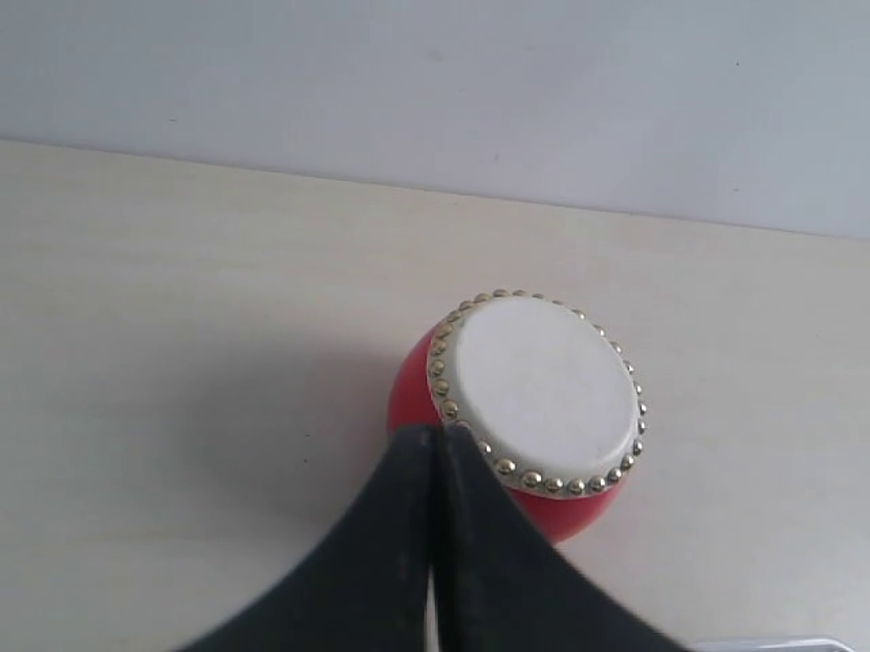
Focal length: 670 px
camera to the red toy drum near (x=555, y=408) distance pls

Roughly 34.5 cm.

